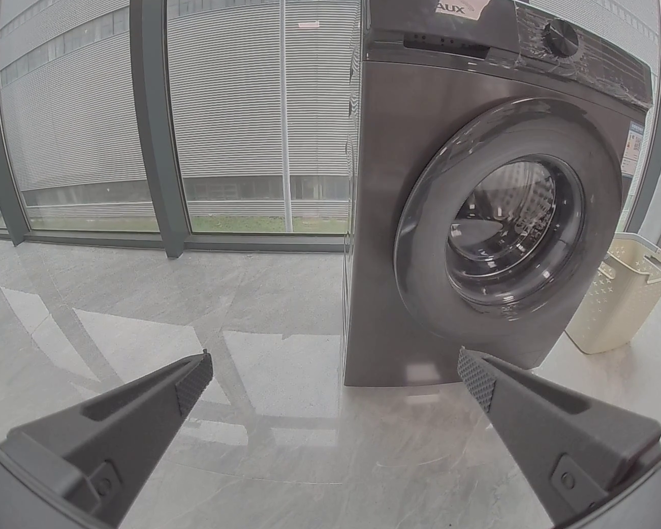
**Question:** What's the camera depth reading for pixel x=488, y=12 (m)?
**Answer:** 0.211m

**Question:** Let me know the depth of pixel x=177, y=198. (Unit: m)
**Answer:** 1.105m

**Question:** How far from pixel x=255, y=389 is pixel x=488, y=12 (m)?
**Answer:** 0.888m

